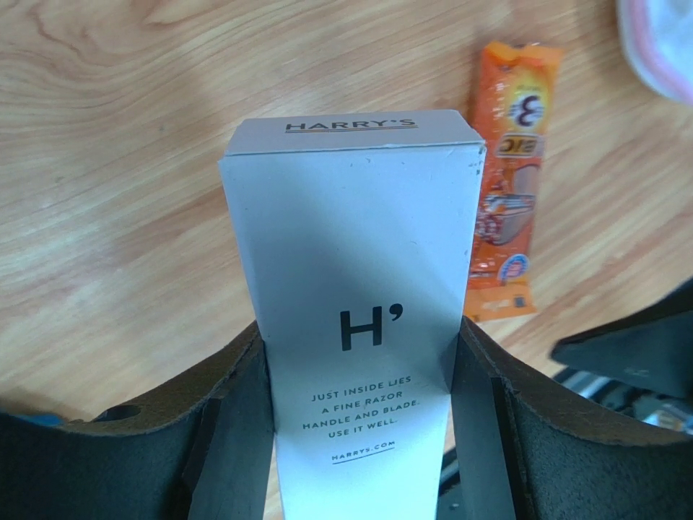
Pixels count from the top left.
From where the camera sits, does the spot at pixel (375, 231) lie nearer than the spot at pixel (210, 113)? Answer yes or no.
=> Yes
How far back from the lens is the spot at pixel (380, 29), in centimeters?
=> 26.5
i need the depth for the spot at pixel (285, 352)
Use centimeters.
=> 11.8
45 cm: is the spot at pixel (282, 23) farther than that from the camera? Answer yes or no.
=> No
